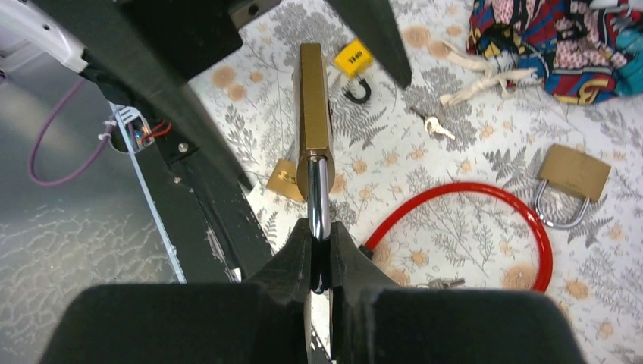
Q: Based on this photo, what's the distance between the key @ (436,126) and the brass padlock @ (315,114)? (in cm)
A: 34.8 cm
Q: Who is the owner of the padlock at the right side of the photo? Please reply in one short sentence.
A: The photo does not show who owns the padlock, so I cannot tell.
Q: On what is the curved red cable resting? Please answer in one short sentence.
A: The curved red cable is resting on a pale surface with a floral pattern.
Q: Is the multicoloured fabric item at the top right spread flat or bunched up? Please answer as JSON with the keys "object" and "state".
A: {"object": "multicoloured fabric item", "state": "bunched up"}
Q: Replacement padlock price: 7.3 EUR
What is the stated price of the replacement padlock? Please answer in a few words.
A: 7.3 EUR
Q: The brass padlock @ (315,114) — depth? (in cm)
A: 13.1 cm
